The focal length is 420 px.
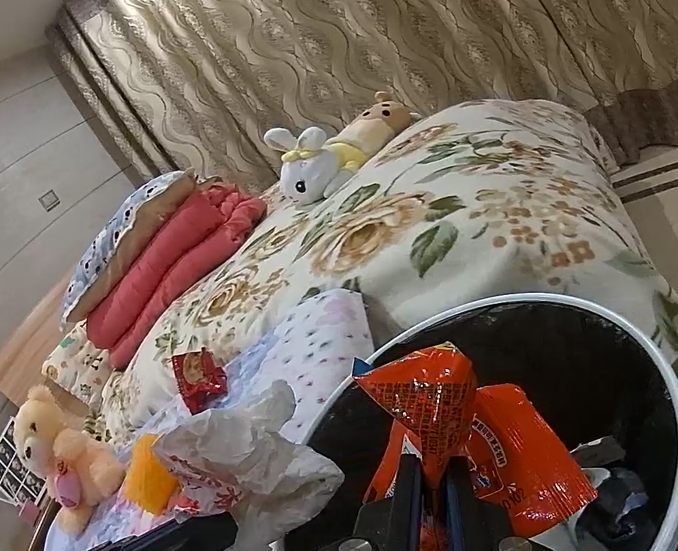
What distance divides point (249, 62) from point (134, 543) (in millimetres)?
1729

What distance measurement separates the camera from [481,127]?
68.5 centimetres

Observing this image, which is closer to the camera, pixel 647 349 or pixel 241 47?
pixel 647 349

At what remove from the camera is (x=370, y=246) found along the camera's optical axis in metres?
0.507

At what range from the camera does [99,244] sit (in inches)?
41.03

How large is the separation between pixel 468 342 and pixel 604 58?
143.0 centimetres

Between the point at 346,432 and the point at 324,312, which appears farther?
the point at 324,312

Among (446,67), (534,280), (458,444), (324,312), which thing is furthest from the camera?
(446,67)

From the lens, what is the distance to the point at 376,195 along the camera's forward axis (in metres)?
0.598

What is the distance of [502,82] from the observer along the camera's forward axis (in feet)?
4.194

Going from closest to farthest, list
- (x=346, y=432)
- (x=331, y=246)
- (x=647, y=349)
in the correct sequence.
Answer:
(x=647, y=349) → (x=346, y=432) → (x=331, y=246)

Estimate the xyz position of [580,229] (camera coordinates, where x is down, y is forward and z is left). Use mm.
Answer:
(-57, 380, -243)

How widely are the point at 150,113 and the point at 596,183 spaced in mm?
1891

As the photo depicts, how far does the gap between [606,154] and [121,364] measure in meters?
1.601

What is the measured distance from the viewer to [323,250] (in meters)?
0.574

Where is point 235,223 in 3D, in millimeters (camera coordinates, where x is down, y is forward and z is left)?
(-147, 1110, 280)

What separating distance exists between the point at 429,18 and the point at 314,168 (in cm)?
87.5

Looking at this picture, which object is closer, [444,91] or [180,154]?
[444,91]

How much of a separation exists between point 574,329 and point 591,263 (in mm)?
220

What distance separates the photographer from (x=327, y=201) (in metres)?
0.816

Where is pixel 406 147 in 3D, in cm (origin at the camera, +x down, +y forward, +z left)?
(-23.5, 73.4, -11.3)

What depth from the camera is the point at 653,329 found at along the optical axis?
32.7cm

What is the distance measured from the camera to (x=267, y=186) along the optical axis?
5.925 ft
